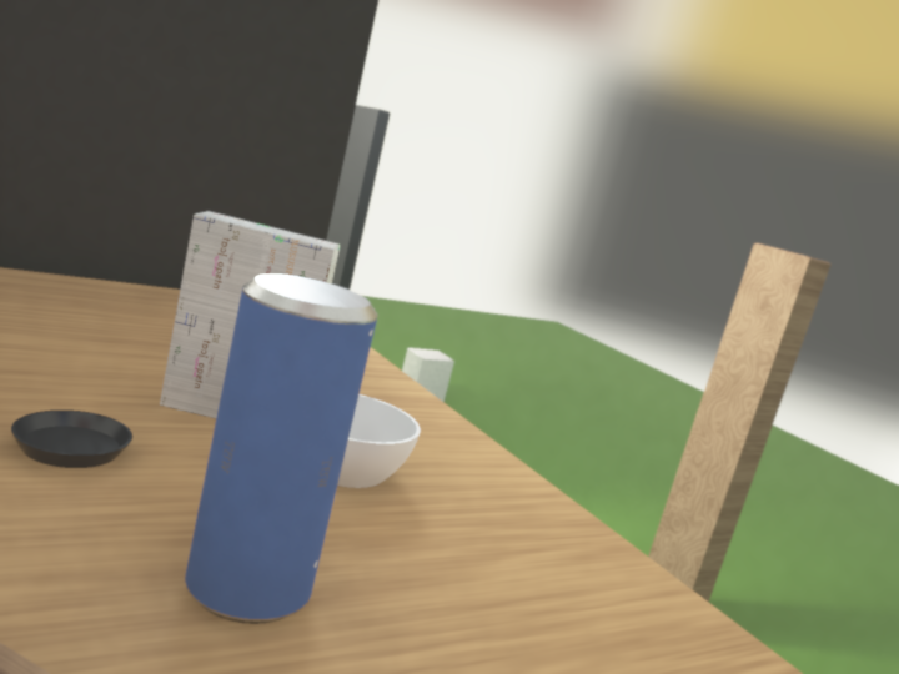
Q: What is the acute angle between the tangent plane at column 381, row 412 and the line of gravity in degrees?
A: 8
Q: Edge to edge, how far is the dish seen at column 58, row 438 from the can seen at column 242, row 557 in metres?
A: 0.096
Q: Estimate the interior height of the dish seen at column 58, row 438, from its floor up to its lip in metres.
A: 0.007
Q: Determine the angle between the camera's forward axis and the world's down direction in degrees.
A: 78
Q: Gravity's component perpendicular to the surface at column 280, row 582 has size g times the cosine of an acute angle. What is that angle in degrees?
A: 90
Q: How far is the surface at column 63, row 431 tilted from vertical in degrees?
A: 88
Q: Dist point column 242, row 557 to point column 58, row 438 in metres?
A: 0.178
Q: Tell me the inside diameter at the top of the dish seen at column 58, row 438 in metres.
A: 0.055
